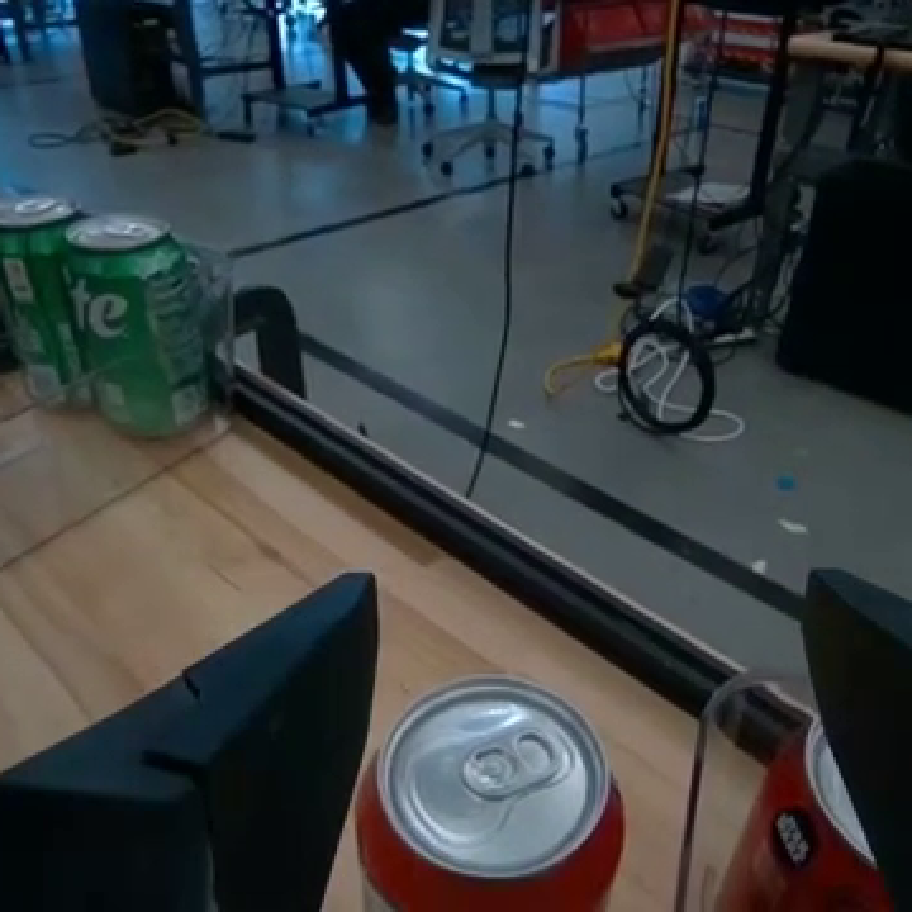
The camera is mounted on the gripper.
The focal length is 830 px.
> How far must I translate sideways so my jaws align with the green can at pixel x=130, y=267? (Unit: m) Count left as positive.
+0.213
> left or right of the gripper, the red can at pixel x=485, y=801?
left
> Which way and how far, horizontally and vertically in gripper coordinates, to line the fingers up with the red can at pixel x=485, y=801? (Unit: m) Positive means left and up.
[+0.014, -0.081]
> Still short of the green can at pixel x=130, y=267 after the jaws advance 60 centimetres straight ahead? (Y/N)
N
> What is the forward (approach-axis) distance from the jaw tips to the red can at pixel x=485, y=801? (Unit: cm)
5.2
